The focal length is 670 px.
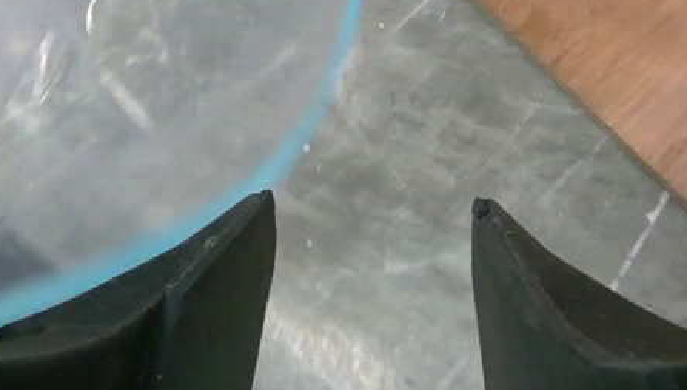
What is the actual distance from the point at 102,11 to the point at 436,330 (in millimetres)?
242

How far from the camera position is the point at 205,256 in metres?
0.107

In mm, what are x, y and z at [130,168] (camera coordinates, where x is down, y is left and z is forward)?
(-14, 108, 350)

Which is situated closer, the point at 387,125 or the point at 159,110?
the point at 387,125

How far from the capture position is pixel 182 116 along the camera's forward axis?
343 mm

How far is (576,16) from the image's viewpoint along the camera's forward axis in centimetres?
27.4

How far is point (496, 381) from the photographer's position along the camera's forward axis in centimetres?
10.7

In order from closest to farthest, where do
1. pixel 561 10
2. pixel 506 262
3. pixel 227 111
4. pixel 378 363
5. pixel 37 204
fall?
pixel 506 262, pixel 561 10, pixel 378 363, pixel 227 111, pixel 37 204

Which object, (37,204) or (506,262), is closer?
(506,262)

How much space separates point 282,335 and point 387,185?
84mm

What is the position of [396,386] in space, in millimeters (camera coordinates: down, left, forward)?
(83, -24, 302)

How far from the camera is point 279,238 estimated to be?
1.059 ft

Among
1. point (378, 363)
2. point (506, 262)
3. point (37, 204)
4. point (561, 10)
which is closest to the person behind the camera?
point (506, 262)

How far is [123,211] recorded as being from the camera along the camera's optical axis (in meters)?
0.349

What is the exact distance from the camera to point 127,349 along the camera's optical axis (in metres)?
0.073

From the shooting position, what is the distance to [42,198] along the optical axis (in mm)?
365

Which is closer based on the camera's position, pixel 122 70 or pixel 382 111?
pixel 382 111

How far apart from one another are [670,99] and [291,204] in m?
0.174

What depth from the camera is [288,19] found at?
329mm

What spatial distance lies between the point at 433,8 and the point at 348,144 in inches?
2.97

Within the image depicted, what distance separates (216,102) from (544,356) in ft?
0.938

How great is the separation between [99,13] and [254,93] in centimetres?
10.5

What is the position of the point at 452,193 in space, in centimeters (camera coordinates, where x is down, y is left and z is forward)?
(-0.1, -4.9, 29.9)
